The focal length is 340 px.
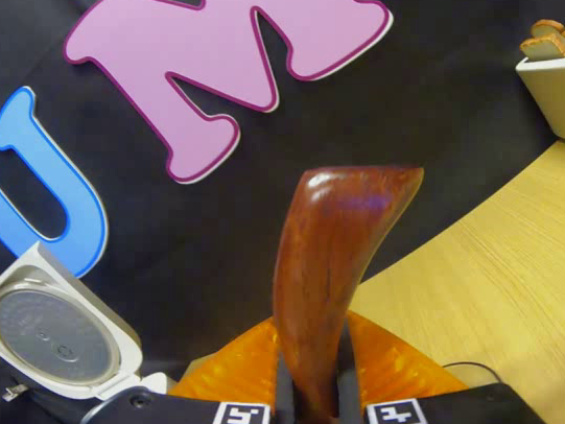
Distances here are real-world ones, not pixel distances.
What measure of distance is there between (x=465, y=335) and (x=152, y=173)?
0.447m

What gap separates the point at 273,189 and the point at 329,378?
361 millimetres

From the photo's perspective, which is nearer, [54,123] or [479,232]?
[54,123]

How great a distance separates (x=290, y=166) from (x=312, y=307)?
35.4 centimetres

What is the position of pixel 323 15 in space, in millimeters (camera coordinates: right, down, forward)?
(45, -263, 331)

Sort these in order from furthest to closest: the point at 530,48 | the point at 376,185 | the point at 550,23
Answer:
the point at 530,48, the point at 550,23, the point at 376,185

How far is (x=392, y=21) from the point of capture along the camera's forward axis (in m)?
0.339

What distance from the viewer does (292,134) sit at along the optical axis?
0.408 m

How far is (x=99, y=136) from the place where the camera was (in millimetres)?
389

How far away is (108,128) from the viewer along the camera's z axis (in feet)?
1.266

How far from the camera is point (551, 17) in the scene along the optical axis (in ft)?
1.045

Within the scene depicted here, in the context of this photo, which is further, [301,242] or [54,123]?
[54,123]

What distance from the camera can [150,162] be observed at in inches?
16.13

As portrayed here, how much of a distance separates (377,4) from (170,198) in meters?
0.393

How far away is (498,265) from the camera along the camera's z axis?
0.372 metres

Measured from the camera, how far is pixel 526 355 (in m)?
0.234

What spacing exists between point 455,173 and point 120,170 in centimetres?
48.3

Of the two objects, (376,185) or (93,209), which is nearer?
(376,185)

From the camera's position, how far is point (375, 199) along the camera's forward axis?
79 millimetres

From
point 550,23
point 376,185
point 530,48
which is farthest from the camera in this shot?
point 530,48

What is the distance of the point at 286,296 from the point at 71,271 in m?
0.519

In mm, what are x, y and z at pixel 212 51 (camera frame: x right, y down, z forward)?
(-87, -211, 348)

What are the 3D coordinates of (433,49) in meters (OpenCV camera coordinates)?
(0.199, -0.238, 0.360)
